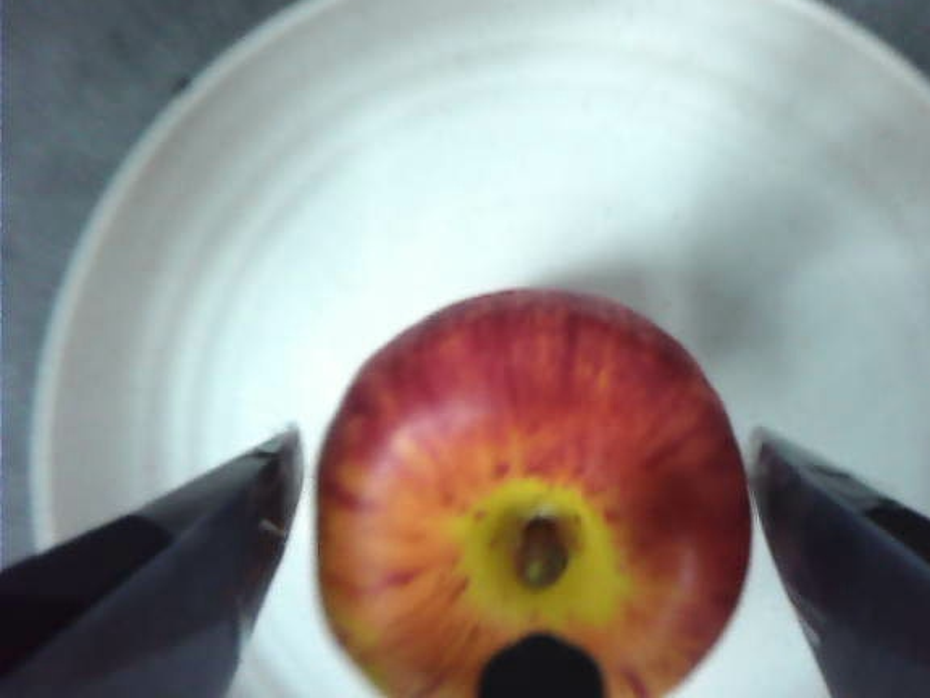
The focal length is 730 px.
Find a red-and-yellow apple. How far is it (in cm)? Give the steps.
Pixel: (533, 488)
Opposite edges: (318, 494), (748, 494)
Size in the image = 748 - 318 = 430 px
Physical size ≈ 6.0 cm
Depth = focal length · physical size / size in the image = 730 · 6.0 / 430 = 10.2 cm
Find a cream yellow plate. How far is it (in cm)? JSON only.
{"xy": [486, 118], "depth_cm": 15.1}
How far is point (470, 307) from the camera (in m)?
0.104
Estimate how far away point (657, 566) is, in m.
0.097
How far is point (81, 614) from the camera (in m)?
0.075
